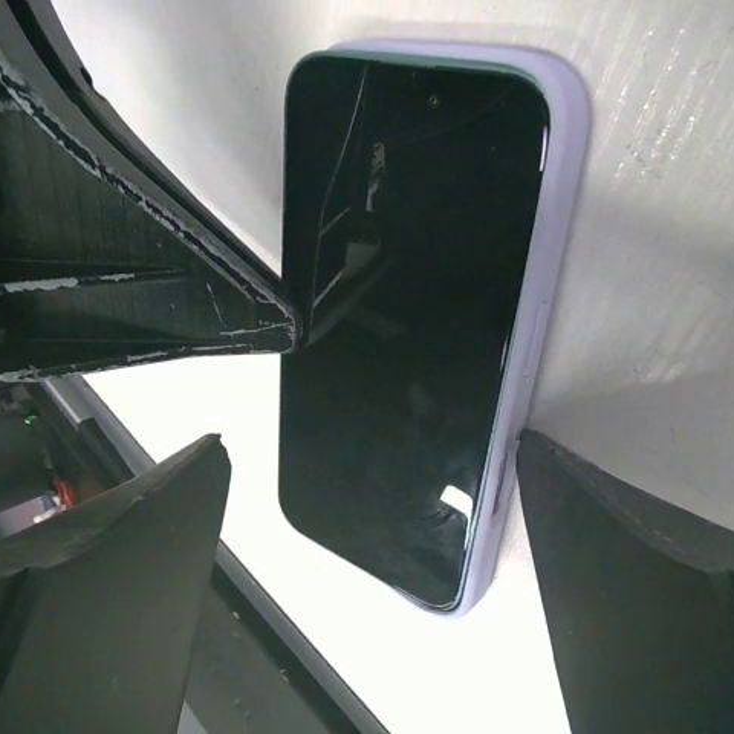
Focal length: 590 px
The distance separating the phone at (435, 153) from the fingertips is 0.070 metres.
